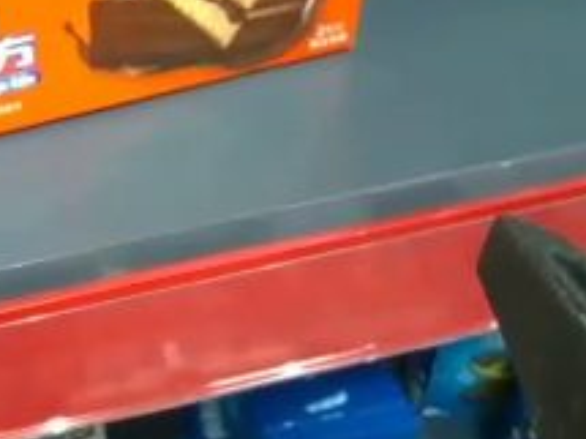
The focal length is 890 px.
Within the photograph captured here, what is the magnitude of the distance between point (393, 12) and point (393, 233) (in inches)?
4.45

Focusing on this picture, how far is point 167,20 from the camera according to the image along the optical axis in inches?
11.08

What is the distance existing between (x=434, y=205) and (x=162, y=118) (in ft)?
0.28

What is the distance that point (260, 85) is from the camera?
1.009 ft

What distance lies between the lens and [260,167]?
27.5 centimetres

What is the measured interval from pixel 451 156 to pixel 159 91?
0.09 metres

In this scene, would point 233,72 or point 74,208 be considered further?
point 233,72

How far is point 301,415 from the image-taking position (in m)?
0.54

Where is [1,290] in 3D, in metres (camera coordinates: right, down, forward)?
(-0.078, 0.019, 0.233)

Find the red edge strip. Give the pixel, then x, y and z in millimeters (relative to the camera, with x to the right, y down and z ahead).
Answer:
[96, 350], at (-53, 36, 241)

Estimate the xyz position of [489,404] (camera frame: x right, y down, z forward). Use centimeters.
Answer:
(13.8, 13.6, 70.2)

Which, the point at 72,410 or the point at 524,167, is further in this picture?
the point at 524,167

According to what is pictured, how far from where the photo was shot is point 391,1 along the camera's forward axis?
355 millimetres

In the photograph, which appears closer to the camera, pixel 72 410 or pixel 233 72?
pixel 72 410

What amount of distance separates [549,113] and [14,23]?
166mm

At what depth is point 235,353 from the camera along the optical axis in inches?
10.15

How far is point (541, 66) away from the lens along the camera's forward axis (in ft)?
1.08

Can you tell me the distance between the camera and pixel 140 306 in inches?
9.52
